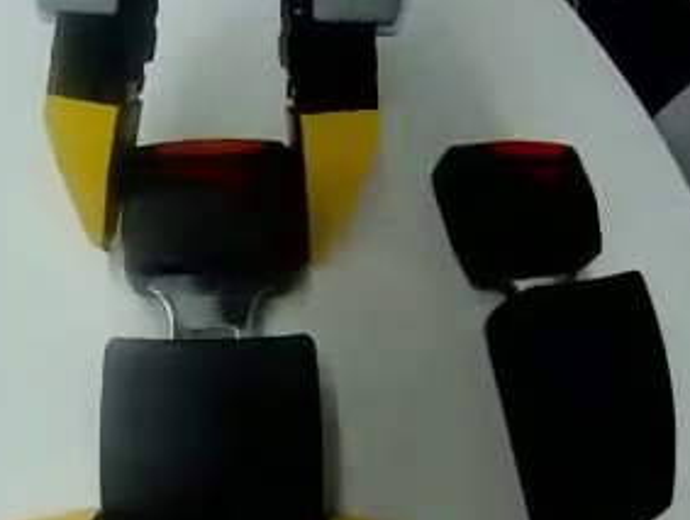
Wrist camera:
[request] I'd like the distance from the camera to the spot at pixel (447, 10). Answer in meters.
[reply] 0.250 m
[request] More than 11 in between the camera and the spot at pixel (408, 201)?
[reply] No
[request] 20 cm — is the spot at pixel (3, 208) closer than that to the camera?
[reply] Yes
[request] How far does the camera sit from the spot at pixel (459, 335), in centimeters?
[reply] 16.0 cm
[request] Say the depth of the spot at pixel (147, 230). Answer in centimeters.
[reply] 13.3 cm
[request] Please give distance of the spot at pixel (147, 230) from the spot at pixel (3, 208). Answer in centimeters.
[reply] 6.7 cm
